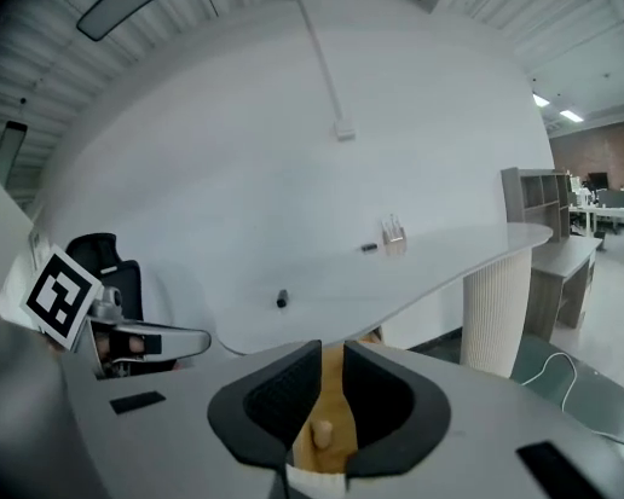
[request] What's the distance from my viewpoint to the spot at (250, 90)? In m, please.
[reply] 0.746 metres
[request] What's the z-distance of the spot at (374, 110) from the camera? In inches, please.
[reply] 28.8 inches
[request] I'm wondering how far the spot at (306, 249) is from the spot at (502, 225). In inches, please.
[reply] 46.1 inches
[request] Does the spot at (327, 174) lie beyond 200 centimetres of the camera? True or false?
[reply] false
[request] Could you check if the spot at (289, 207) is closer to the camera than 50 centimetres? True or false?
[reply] false
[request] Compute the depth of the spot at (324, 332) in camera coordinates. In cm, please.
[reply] 28.0 centimetres
